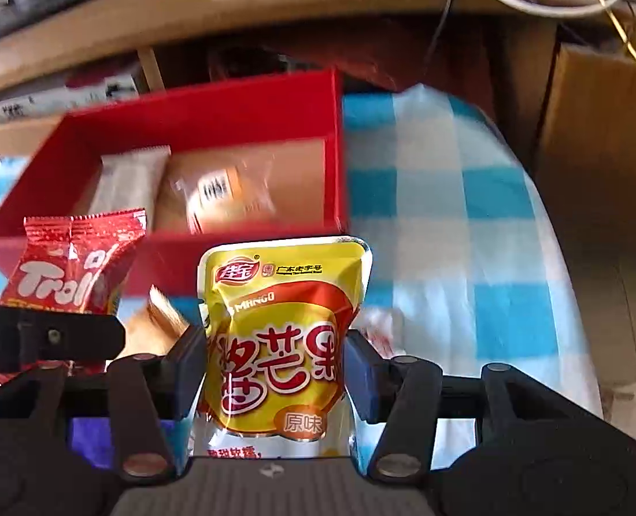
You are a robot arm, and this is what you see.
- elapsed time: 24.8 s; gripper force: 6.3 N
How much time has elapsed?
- 24.8 seconds have elapsed.
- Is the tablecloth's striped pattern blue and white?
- It's checked, not striped.
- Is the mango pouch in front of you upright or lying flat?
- Upright.
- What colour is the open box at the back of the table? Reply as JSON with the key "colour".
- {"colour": "red"}
- What's the range from the camera to the spot seen at (458,253)?
- About 29.8cm.
